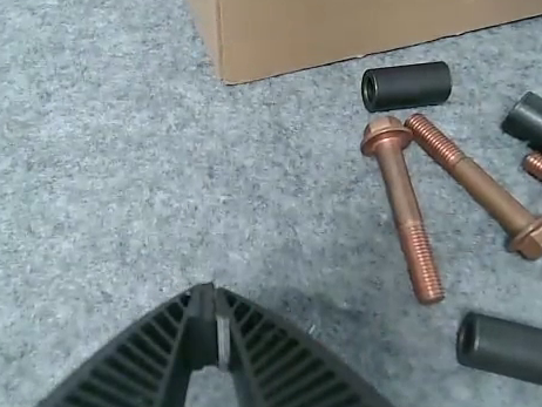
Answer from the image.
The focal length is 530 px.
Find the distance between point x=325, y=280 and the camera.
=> Seen from the camera, point x=325, y=280 lies at a depth of 7.7 in.
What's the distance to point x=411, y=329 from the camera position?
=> Point x=411, y=329 has a depth from the camera of 7.4 in.
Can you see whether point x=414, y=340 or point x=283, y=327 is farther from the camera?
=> Depth comparison of point x=414, y=340 and point x=283, y=327: the farther is point x=414, y=340.
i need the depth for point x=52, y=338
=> The scene depth at point x=52, y=338 is 7.0 in.
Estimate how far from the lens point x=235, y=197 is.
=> The camera is separated from point x=235, y=197 by 8.3 in.
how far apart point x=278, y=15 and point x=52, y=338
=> Measured point to point, point x=278, y=15 and point x=52, y=338 are 5.9 in apart.
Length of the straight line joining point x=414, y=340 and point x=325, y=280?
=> distance from point x=414, y=340 to point x=325, y=280 is roughly 1.4 in
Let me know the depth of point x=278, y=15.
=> Point x=278, y=15 sits 8.5 in from the camera.
